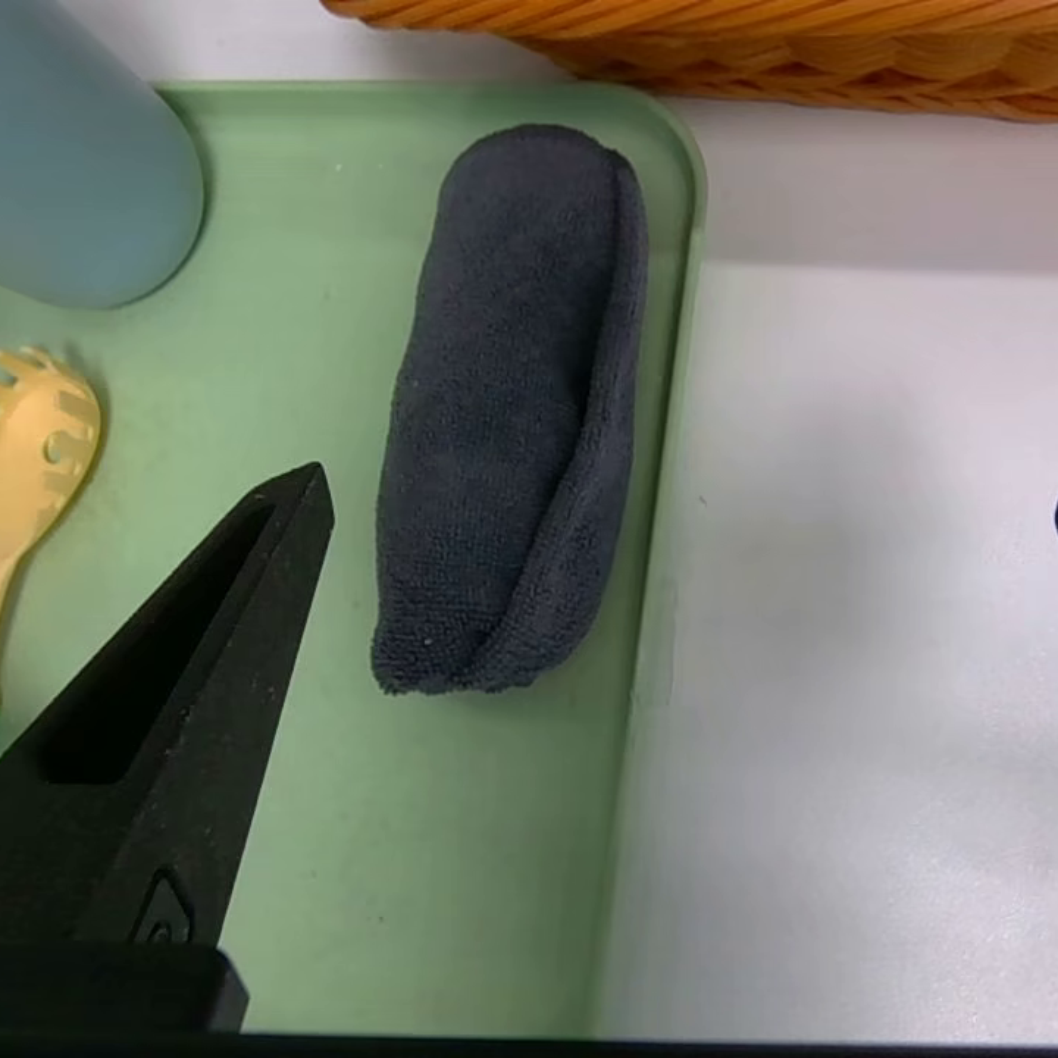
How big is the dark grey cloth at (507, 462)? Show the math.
Physical size ≈ 12.5 cm
Opposite edges: (476, 688), (555, 126)
Apparent size = sqrt((555 - 476)^2 + (688 - 126)^2) = 568 px
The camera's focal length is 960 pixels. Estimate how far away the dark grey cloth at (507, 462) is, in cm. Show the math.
Depth = focal length * physical size / apparent size = 960 * 12.5 / 568 = 21.1 cm
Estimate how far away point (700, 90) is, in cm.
25.4
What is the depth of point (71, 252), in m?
0.24
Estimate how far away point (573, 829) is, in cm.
23.2
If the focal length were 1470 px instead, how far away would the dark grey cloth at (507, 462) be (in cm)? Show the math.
Depth = focal length * physical size / apparent size = 1470 * 12.5 / 568 = 32.4 cm
